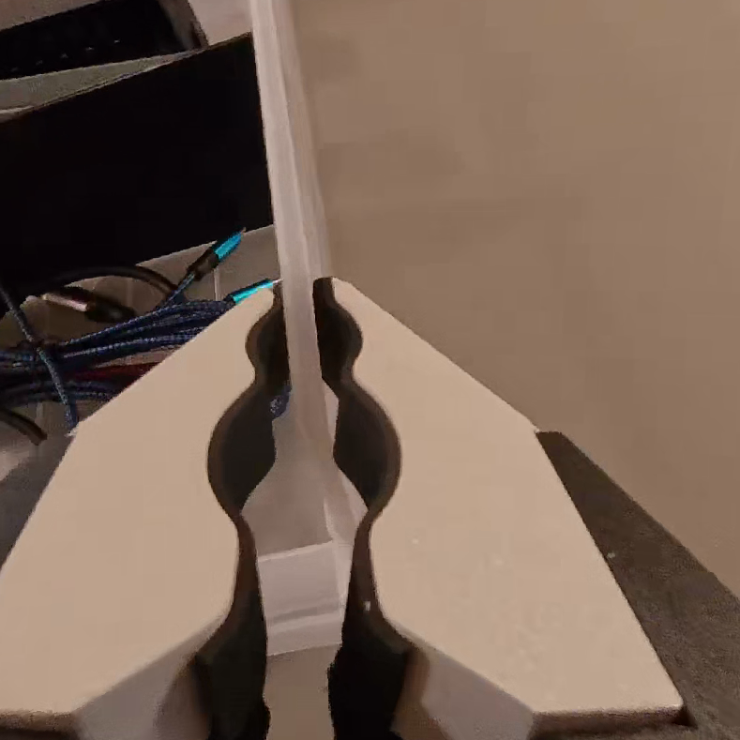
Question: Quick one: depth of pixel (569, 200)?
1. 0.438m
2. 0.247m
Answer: 2

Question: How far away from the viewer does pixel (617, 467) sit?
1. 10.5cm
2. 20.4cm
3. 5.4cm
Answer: 2

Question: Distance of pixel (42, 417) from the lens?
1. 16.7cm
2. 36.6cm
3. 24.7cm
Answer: 3

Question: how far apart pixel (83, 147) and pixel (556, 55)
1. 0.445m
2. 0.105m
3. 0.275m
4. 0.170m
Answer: 4

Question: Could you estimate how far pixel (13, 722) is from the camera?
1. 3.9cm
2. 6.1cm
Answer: 2

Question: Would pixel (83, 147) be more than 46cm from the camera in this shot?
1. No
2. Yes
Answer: 1

